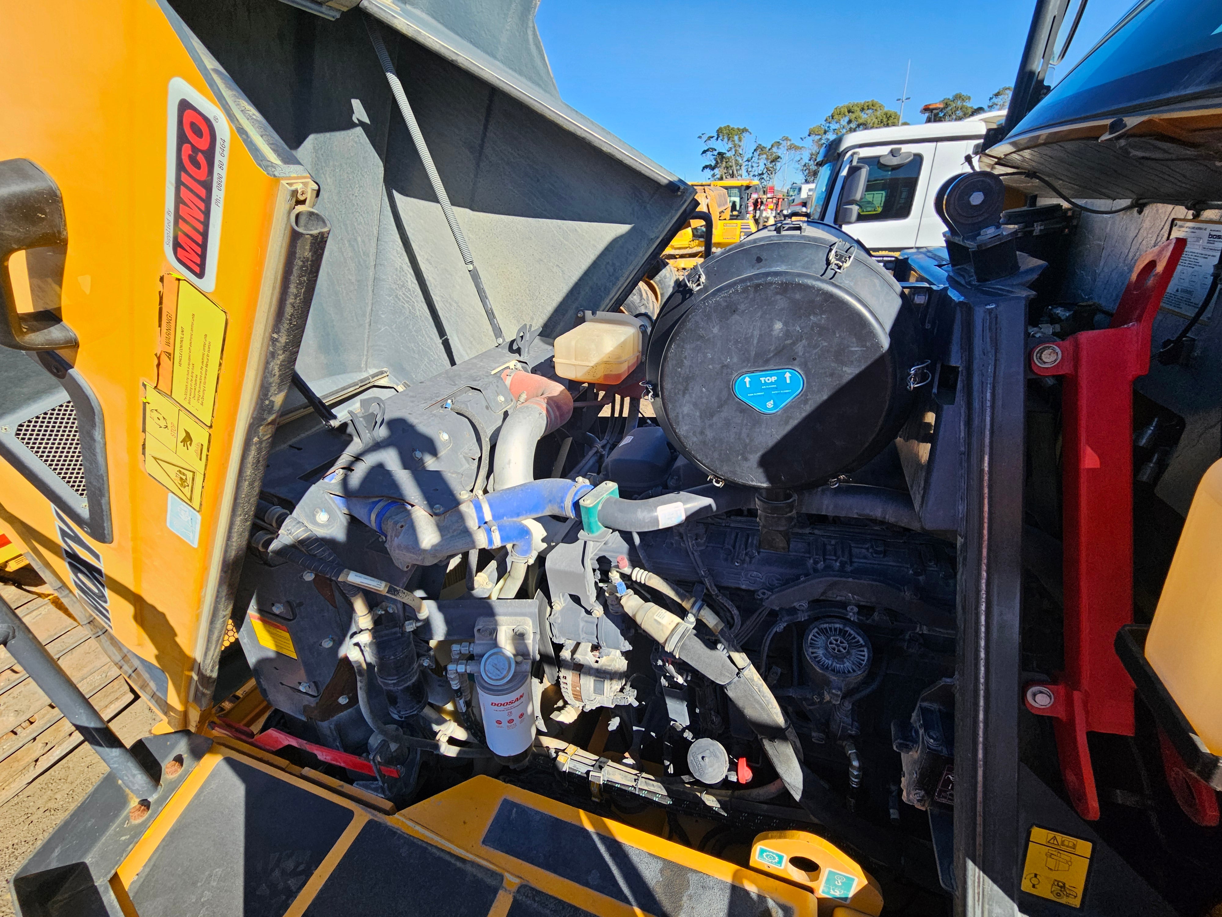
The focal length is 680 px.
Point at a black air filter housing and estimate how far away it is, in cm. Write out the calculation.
Location: (784, 360)
Edge pixels: (674, 443), (891, 277)
Apparent span = √((891 - 674)² + (443 - 277)²) = 273 px
Physical span ≈ 35.5 cm
Depth = focal length × physical span / apparent span = 680 × 35.5 / 273 = 88.4 cm
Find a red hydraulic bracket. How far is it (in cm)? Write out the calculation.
Location: (1099, 517)
Edge pixels: (1074, 806), (1148, 253)
Apparent span = √((1148 - 1074)² + (806 - 253)²) = 558 px
Physical span ≈ 62.5 cm
Depth = focal length × physical span / apparent span = 680 × 62.5 / 558 = 76.2 cm
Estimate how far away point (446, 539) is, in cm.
106.5
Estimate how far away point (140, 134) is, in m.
0.84
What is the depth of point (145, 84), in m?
0.82
